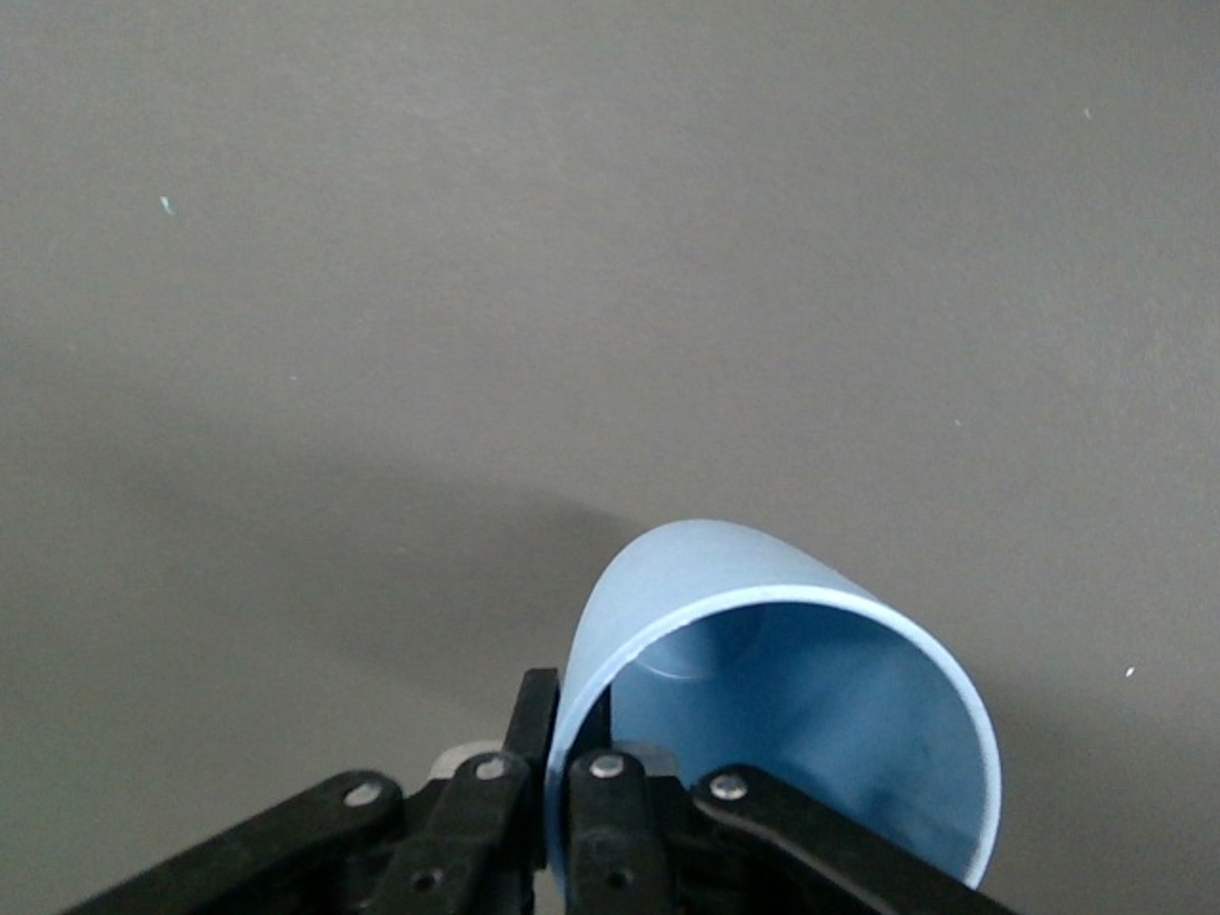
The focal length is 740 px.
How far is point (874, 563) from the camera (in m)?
0.285
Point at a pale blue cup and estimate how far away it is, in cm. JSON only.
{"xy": [738, 649], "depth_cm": 23.9}
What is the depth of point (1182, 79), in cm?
25.8
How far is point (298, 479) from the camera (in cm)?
31.3
